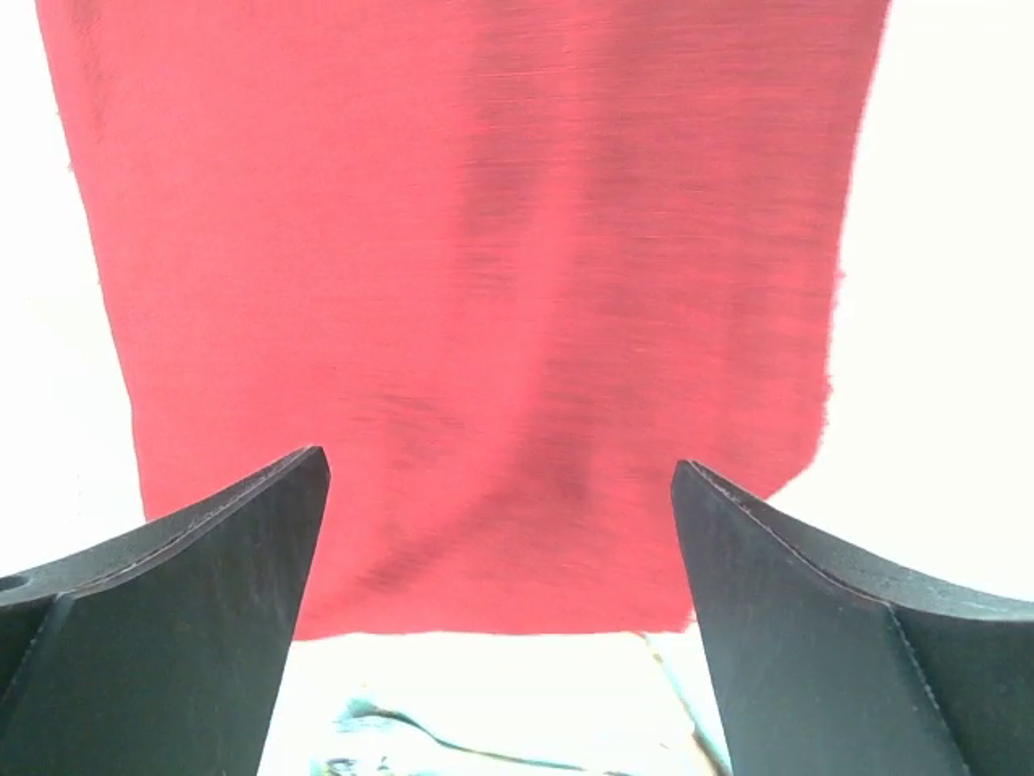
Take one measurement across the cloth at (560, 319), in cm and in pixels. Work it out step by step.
Real span: about 26.3 cm
Edges: (110, 319), (828, 319)
Apparent span = 828 - 110 = 718 px
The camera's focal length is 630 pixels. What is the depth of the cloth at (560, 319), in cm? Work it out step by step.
Depth = focal length * real span / apparent span = 630 * 26.3 / 718 = 23.1 cm
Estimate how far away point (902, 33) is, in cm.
17.8
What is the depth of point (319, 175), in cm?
21.2
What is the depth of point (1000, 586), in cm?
24.2
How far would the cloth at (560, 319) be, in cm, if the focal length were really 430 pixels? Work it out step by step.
Depth = focal length * real span / apparent span = 430 * 26.3 / 718 = 15.8 cm
